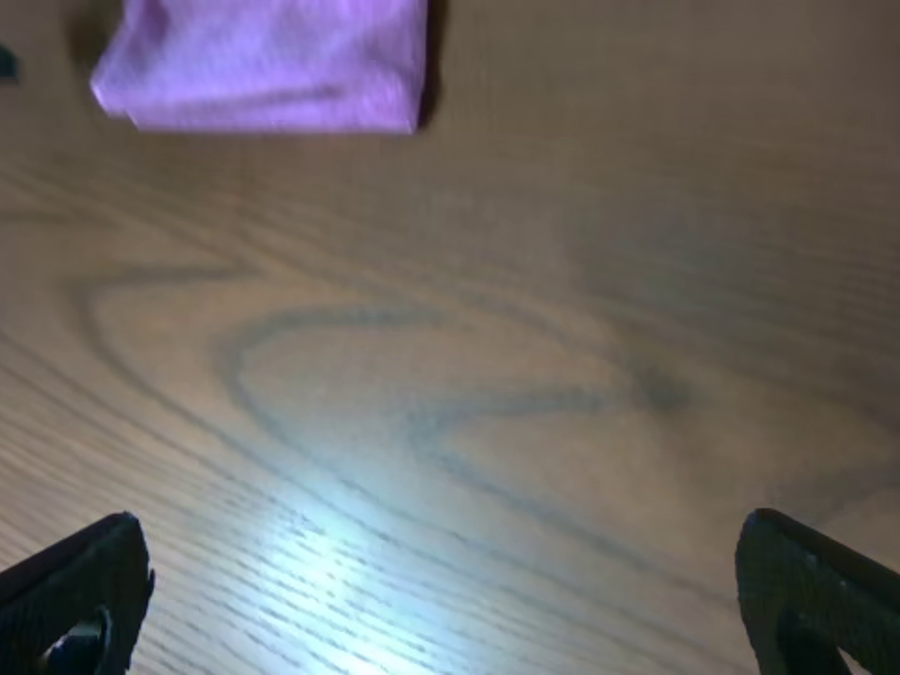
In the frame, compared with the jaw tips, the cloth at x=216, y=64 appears higher.
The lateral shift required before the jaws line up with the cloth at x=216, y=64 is 10.2 cm left.
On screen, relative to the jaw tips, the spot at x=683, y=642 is lower.
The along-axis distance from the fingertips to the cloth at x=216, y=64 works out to 23.3 cm.
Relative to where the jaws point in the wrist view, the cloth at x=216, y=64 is 6.9 cm up.
